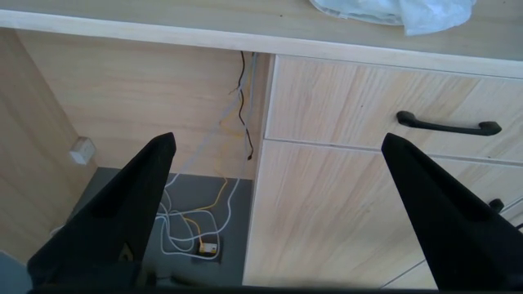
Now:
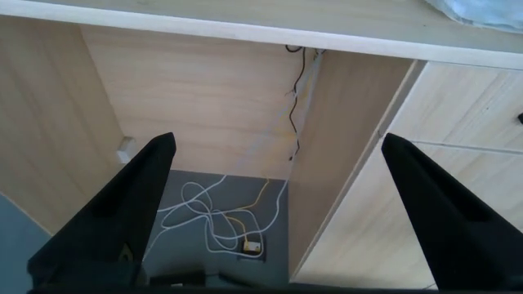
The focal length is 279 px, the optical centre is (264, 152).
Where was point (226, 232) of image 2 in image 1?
[183, 233]
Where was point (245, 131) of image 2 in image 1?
[199, 130]
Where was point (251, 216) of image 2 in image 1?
[210, 216]
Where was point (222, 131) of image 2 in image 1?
[176, 131]
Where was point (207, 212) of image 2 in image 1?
[165, 213]
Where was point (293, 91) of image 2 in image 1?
[238, 88]
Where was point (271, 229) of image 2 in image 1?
[226, 230]
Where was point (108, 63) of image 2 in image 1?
[47, 61]
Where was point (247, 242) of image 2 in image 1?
[202, 243]
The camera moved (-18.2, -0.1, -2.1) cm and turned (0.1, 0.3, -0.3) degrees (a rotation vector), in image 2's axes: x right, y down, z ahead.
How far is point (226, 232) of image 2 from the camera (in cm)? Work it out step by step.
Same point in image 1: (183, 233)
Lens distortion: small
With the camera's turn undone = (183, 233) rotated by (-0.1, -0.3, 0.3) degrees = (181, 233)
Disparity in x = 181 - 226 = -45 px
Pixels from centre = 181 - 264 = -83 px
Depth = (focal length * move right - pixels from centre * move ahead) / disparity = (279 * (-18.2) - (-83) * (-2.1)) / (-45) = (-5077.8 - 174.3) / (-45) = -5252.1 / (-45) = 116.7 cm
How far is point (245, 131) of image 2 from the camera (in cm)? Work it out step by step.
Same point in image 1: (199, 130)
Lens distortion: small
With the camera's turn undone = (199, 130) rotated by (-0.1, -0.3, 0.3) degrees = (198, 130)
Disparity in x = 198 - 245 = -47 px
Pixels from centre = 198 - 264 = -66 px
Depth = (focal length * move right - pixels from centre * move ahead) / disparity = (279 * (-18.2) - (-66) * (-2.1)) / (-47) = (-5077.8 - 138.6) / (-47) = -5216.4 / (-47) = 111.0 cm
